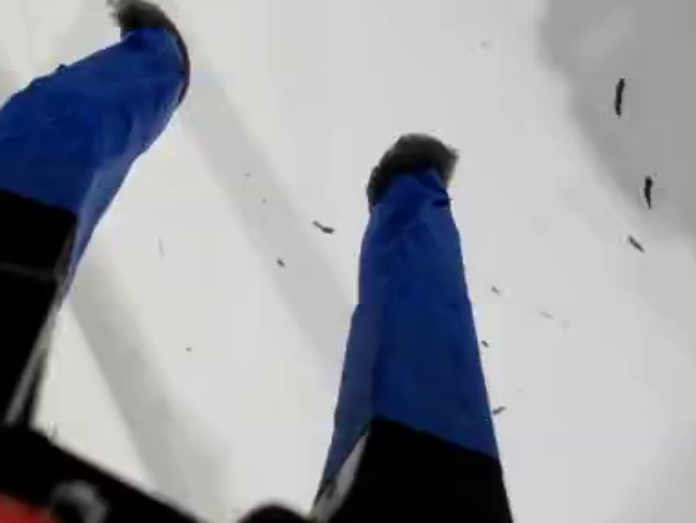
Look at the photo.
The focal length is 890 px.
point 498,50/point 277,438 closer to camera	point 498,50
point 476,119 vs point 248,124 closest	point 476,119
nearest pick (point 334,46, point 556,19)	point 556,19
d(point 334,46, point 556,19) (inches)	3.9
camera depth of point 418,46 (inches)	12.7
